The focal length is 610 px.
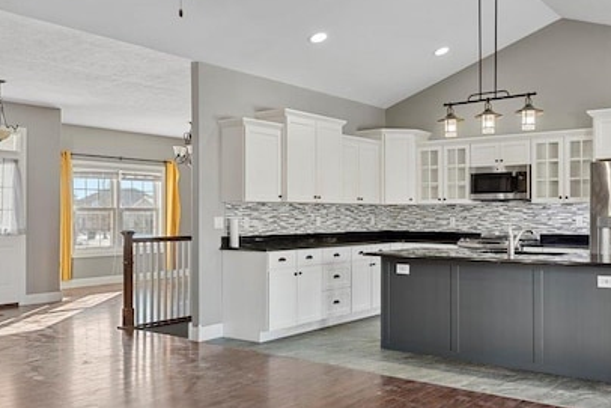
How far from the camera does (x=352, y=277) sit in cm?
716

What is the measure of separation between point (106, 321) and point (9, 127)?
3232 mm

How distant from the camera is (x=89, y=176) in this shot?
10.9m

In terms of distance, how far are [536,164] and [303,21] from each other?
3285 mm

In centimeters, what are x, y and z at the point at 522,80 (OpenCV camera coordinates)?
(278, -157, 757)

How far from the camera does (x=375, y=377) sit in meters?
4.37

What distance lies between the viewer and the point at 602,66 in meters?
6.88

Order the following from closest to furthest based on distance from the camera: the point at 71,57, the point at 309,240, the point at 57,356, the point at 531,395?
1. the point at 531,395
2. the point at 57,356
3. the point at 71,57
4. the point at 309,240

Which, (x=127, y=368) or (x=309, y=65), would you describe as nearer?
(x=127, y=368)

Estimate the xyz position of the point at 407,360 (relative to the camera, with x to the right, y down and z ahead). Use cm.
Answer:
(88, 134, 517)

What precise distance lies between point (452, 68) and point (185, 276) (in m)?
4.40

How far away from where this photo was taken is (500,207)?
7.78 meters

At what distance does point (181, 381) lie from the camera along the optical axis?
14.0 ft

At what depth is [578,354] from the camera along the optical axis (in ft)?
14.4

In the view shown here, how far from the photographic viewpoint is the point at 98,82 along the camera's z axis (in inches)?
288

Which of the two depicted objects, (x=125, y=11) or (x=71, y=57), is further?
(x=71, y=57)

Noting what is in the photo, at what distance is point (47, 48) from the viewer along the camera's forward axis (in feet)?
19.6

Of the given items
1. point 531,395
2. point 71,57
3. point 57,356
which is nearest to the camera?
point 531,395

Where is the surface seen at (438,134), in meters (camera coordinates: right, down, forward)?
(1.87, -0.97, 8.38)

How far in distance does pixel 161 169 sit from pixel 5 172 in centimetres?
350

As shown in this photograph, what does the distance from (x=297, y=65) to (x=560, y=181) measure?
3.34 m

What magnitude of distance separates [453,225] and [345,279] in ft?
6.73

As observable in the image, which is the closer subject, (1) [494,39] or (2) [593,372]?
(2) [593,372]
